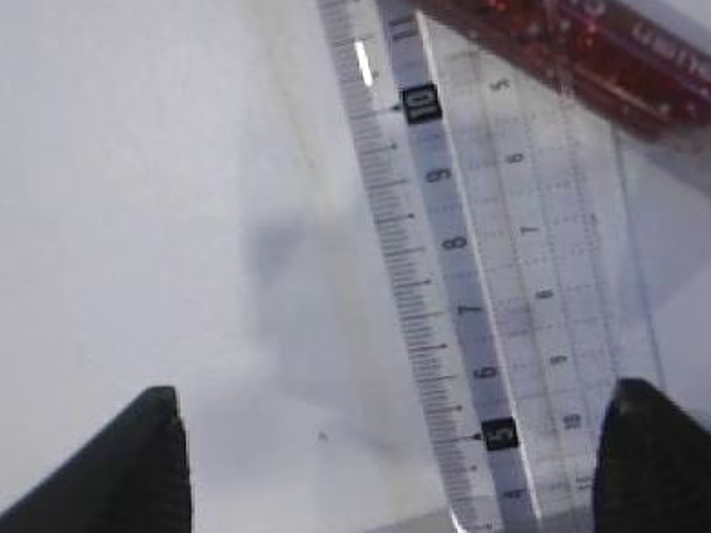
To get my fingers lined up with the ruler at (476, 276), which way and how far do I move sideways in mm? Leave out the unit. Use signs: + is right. +13
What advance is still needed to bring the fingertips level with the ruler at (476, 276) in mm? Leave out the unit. 12
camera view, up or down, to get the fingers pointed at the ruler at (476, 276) up
